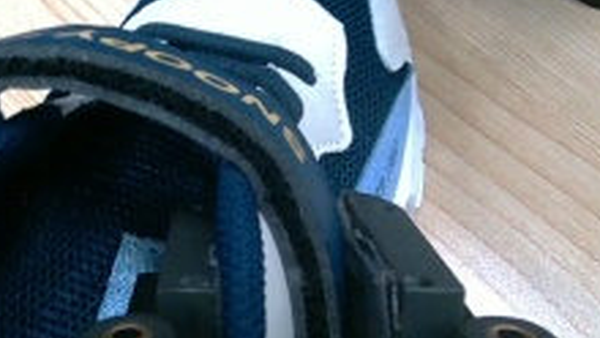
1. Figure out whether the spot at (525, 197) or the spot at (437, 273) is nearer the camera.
The spot at (437, 273)
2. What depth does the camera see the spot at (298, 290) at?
8.6 centimetres
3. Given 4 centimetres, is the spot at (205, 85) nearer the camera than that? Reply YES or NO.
NO
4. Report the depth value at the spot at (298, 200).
8.4 centimetres
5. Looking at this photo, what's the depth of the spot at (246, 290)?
7.8 centimetres
